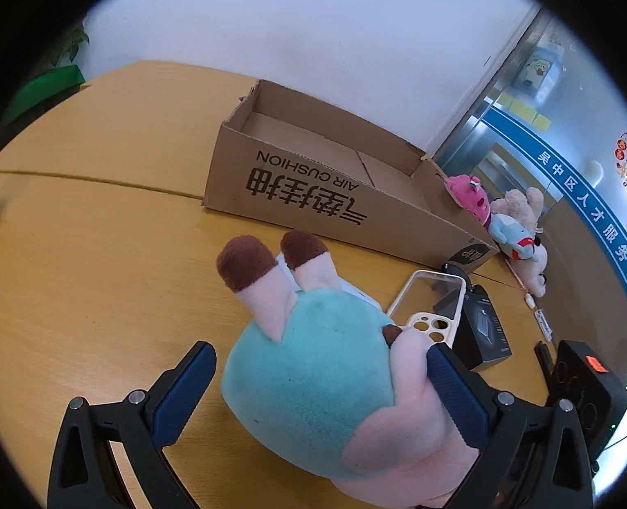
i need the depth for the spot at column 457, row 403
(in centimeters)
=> 6.8 cm
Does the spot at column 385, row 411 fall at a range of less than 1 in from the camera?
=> no
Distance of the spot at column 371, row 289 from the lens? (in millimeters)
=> 263 mm
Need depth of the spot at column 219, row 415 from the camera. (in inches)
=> 4.9 in
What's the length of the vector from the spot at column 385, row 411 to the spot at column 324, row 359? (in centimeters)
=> 3.3 cm
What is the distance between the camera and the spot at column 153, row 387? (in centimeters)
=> 6.6 cm
